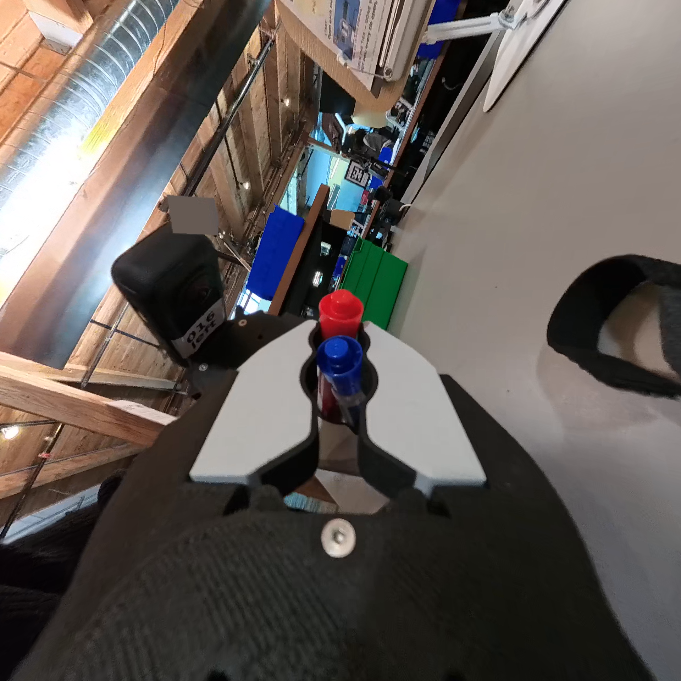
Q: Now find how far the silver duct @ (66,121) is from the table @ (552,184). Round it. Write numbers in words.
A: Two hundred sixty-six centimetres.
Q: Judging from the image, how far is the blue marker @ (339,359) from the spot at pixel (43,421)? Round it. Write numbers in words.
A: Four hundred sixty-seven centimetres.
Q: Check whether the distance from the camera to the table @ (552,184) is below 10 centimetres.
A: No.
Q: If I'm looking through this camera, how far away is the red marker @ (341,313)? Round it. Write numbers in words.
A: Twelve centimetres.
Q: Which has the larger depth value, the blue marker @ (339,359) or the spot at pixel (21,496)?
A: The spot at pixel (21,496).
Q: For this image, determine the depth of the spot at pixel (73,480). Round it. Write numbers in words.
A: Three hundred eighty-eight centimetres.
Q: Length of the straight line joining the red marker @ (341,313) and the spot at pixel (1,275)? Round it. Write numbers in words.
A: Two hundred seventy-five centimetres.
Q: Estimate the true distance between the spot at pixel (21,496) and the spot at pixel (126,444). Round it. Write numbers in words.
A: Two hundred two centimetres.
